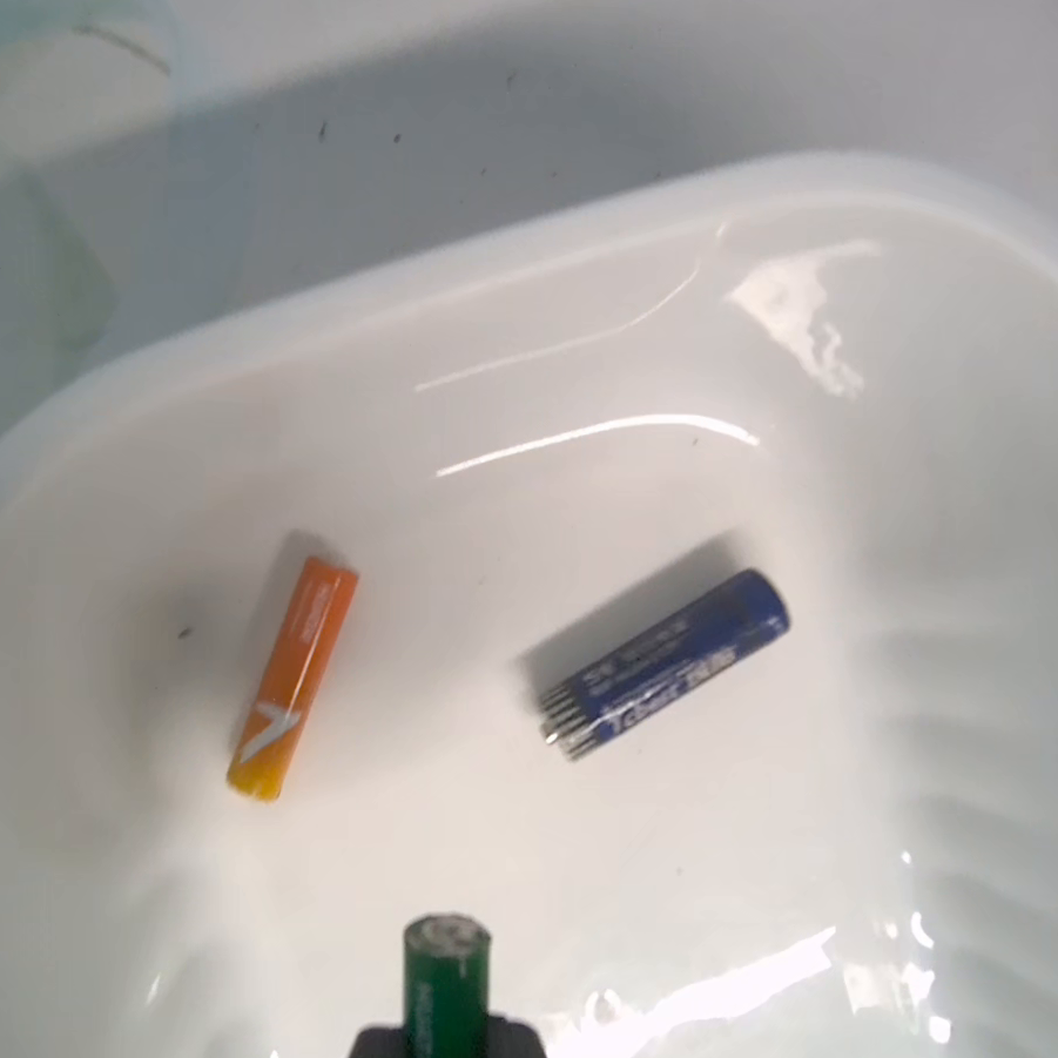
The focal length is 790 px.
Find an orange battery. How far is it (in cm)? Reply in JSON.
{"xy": [323, 584], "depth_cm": 14.3}
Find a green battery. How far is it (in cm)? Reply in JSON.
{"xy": [449, 945], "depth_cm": 8.9}
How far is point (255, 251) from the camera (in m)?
0.145
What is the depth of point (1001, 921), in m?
0.154
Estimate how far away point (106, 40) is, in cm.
14.2
